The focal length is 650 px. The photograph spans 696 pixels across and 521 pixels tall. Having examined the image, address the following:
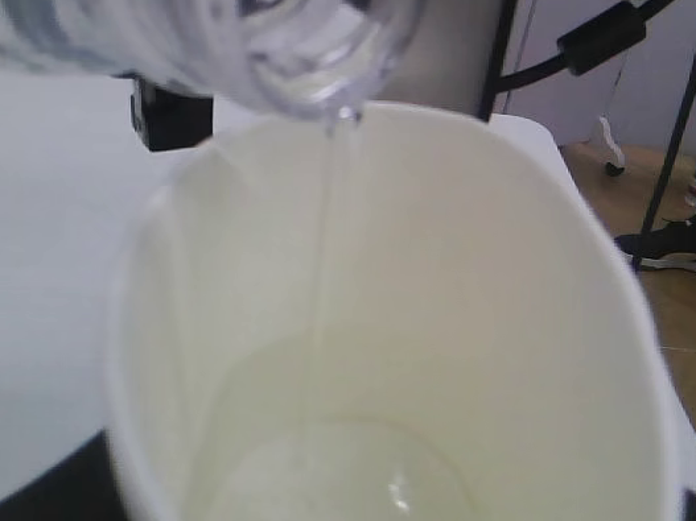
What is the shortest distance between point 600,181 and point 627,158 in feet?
0.74

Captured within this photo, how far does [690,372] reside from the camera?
151.7 centimetres

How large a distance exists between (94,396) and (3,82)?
346 millimetres

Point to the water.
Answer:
(324, 264)

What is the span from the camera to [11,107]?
0.47m

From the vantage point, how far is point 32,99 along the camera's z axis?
1.594ft

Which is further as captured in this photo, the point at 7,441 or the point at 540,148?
the point at 540,148

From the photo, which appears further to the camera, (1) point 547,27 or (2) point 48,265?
(1) point 547,27

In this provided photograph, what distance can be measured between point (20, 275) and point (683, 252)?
1.91 meters

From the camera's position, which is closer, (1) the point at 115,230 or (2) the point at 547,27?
(1) the point at 115,230

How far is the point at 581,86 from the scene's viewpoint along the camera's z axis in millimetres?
2175

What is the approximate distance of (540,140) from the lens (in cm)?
51.5

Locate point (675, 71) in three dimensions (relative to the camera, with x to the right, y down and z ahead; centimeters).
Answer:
(107.0, -61.9, 213.6)

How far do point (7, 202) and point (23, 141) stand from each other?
0.254ft

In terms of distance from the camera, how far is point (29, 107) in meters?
0.48

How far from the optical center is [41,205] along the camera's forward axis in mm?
378

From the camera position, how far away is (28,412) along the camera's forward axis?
0.26 m

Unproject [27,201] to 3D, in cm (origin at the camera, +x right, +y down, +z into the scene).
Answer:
(-18.8, -3.5, 37.9)
